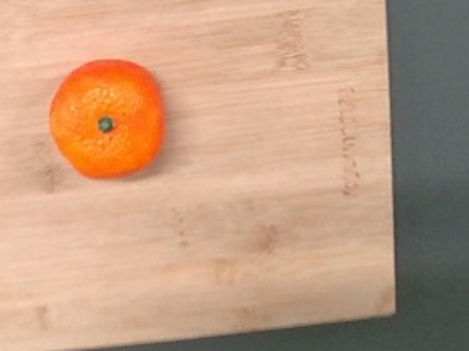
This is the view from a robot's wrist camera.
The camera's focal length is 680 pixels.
[INFO] dist the orange @ [106, 107] to the wooden board @ [259, 222]: 5 in
[INFO] the orange/the wooden board farther from lens: The wooden board
